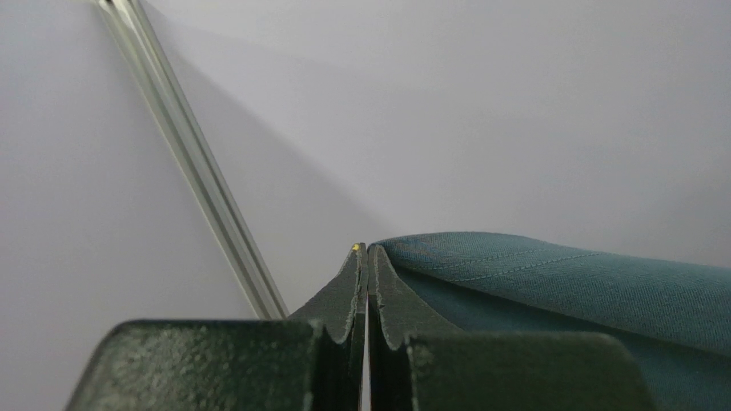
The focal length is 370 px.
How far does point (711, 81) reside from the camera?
0.34 m

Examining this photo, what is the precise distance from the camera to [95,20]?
41.1 centimetres

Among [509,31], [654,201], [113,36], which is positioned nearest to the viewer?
[509,31]

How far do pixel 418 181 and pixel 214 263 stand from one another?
28.9 cm

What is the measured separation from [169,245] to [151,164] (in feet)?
0.33

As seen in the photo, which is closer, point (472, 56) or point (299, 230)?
point (472, 56)

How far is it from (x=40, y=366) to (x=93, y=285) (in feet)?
0.28

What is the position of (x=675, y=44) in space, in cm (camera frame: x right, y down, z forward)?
(28.2, -15.2, 33.9)

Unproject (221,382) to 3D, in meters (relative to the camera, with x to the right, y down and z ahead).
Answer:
(-0.012, 0.014, 0.030)

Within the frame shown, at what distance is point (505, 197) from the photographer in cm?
42.1

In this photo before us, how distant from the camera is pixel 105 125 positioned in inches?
16.27

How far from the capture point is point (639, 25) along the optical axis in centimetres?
34.0

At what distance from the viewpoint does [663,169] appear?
0.38 m

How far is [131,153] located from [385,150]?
0.974 feet

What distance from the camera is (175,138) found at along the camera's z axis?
452 millimetres

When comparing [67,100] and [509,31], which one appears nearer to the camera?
[509,31]

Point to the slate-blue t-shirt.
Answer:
[558,274]

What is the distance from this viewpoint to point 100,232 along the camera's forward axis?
0.41 meters
